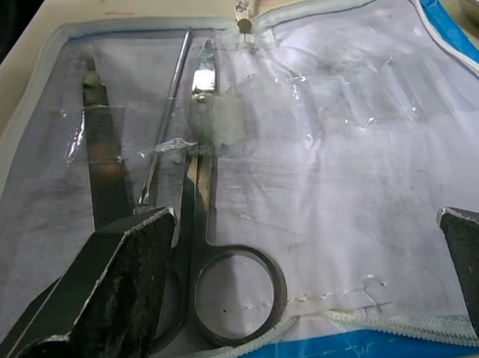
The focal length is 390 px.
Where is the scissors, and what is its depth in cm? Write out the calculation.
Location: (195, 254)
Edge pixels: (174, 248), (280, 267)
Apparent size = sqrt((280 - 174)**2 + (267 - 248)**2) = 108 px
Physical size ~ 2.8 cm
Distance from the camera = focal length * physical size / apparent size = 390 * 2.8 / 108 = 10.1 cm
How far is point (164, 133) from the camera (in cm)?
12.8
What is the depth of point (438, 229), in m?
0.103
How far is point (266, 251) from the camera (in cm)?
9.8
